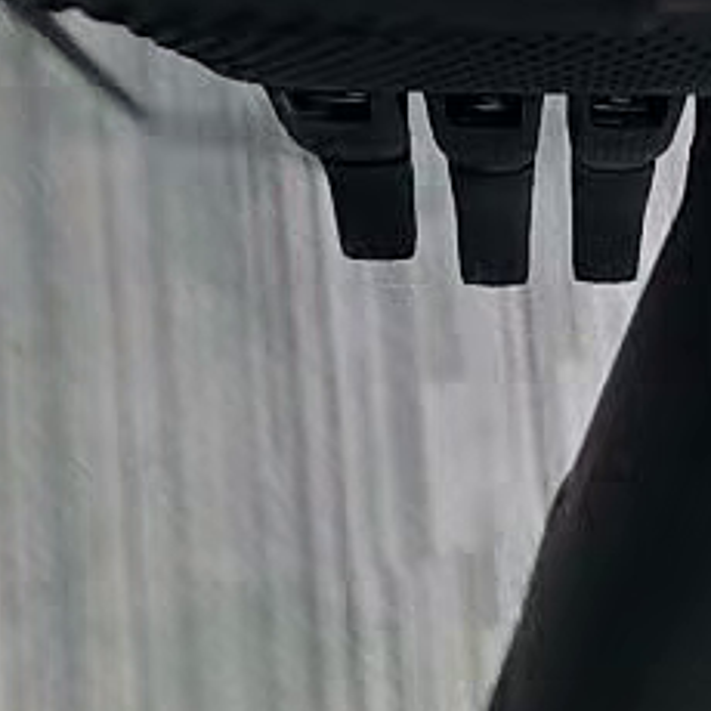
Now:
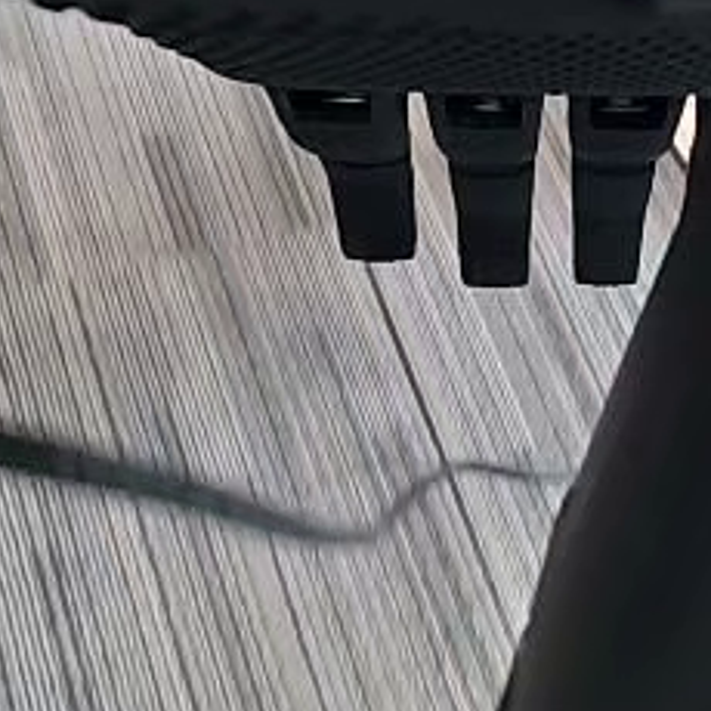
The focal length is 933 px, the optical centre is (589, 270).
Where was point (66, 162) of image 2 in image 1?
out of view
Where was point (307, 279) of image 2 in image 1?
out of view
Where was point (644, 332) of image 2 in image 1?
on the gripper
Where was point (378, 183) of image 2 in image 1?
on the gripper
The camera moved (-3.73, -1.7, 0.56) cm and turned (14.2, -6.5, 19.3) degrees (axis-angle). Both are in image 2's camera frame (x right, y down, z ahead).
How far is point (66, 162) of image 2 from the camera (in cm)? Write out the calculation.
In image 1: out of view, so can't triangulate
Depth ~ 66.6 cm
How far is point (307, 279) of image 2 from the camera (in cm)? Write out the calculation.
In image 1: out of view, so can't triangulate
Depth ~ 67.9 cm
